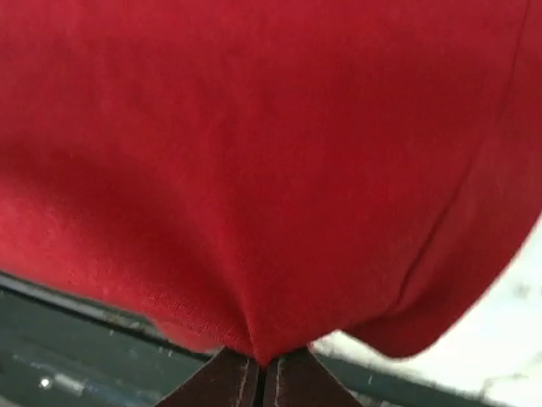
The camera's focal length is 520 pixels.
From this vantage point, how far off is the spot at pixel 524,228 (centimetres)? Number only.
19.4

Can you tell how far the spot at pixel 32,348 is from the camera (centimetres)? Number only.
44.5

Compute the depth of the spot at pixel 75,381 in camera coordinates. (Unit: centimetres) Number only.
42.2

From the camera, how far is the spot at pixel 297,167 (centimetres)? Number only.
21.0

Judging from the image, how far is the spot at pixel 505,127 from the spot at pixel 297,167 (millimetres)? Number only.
80

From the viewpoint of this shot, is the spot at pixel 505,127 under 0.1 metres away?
No.

